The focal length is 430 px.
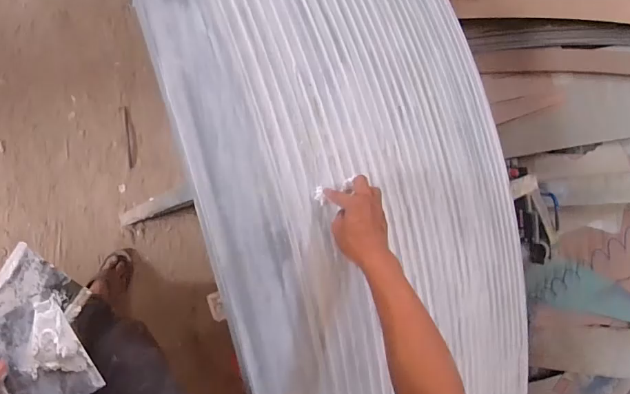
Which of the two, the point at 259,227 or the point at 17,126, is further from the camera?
the point at 17,126

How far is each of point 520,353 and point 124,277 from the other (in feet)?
3.687

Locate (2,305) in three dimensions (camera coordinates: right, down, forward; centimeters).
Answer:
(-28.5, 9.3, 30.4)

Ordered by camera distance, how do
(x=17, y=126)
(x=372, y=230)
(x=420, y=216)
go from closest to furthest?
(x=372, y=230) → (x=420, y=216) → (x=17, y=126)

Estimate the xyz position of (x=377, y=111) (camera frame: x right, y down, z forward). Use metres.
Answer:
(0.118, -0.156, 0.759)

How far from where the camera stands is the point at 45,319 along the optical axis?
31.0cm

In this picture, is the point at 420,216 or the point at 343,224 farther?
the point at 420,216

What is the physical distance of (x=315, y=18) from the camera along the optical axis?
727 mm

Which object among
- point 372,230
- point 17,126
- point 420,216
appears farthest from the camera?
point 17,126

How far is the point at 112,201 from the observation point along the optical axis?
46.78 inches

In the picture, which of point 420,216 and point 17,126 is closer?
point 420,216

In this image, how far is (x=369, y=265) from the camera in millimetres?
537

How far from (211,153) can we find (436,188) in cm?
44.2

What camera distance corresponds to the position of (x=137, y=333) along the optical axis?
28.74 inches

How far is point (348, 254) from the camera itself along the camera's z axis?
562mm

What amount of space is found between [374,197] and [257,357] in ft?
0.957

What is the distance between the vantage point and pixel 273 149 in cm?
63.8

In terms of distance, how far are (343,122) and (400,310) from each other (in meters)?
0.349

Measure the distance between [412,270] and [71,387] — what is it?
592 mm

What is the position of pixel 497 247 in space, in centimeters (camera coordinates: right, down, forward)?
(41.9, 9.1, 89.2)

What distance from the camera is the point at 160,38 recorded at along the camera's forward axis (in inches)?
22.87

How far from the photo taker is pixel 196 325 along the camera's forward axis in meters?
1.273

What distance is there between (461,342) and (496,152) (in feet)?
1.402
